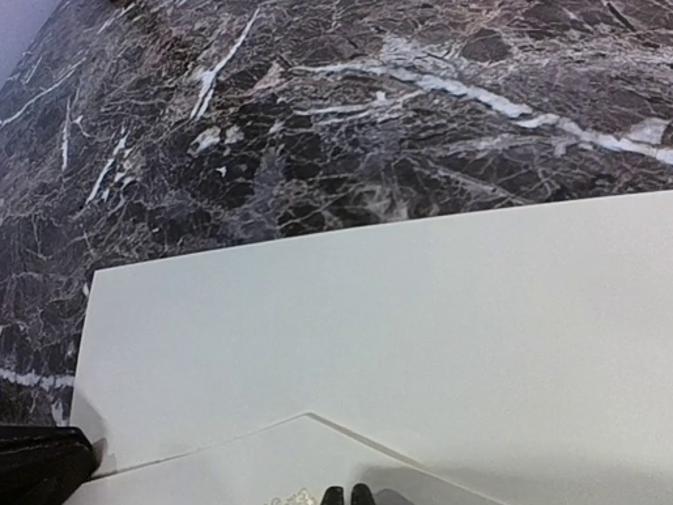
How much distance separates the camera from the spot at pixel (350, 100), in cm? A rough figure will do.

15 cm

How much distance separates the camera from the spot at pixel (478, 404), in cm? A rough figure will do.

9 cm

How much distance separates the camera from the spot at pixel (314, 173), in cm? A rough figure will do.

14 cm

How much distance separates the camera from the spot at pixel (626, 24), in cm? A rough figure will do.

11 cm

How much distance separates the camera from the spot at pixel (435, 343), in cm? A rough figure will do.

10 cm

